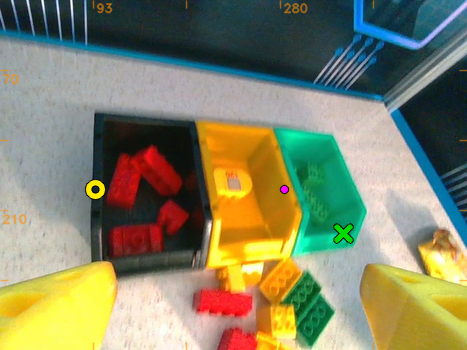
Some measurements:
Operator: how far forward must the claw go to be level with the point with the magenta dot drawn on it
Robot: 26.4 cm
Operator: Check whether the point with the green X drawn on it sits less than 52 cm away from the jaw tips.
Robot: Yes
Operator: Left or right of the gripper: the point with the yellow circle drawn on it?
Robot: Left
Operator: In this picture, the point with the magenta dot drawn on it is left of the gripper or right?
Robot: Right
